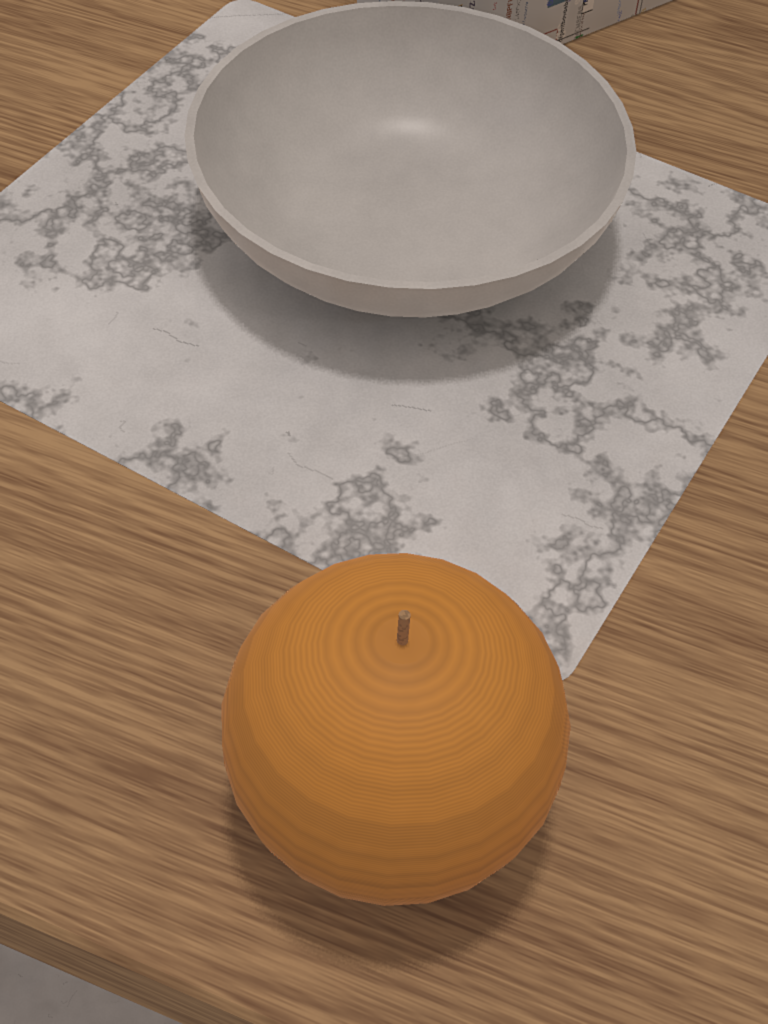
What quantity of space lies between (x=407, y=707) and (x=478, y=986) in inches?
3.30

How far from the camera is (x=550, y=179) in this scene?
19.84 inches

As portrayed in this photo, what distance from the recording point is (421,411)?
1.483 ft

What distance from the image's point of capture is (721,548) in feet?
1.39

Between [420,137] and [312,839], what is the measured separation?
30.1 centimetres

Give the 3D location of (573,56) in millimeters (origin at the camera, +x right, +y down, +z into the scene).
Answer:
(66, -159, 499)

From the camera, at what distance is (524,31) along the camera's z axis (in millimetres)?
508

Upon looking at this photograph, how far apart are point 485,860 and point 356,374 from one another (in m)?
0.19

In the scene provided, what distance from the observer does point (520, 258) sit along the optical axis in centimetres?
48.6

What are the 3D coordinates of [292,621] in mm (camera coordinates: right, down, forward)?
(-21, 25, 321)

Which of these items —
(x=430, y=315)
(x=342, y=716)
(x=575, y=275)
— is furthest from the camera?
(x=575, y=275)

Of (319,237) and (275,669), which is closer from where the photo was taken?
(275,669)

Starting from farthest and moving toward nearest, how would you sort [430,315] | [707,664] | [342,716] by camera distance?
[430,315]
[707,664]
[342,716]

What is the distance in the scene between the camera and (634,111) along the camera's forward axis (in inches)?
21.62

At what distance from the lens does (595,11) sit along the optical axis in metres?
0.57

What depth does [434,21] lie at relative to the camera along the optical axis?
1.696 feet

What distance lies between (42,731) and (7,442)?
10.2 cm

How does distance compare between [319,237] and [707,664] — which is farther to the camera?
[319,237]

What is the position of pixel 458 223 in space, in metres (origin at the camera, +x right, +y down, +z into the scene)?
(0.026, -0.101, 0.500)

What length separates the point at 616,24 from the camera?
0.58 metres

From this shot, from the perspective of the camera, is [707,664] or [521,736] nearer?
[521,736]

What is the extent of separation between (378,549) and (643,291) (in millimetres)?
143

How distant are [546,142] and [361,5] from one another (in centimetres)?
8.3
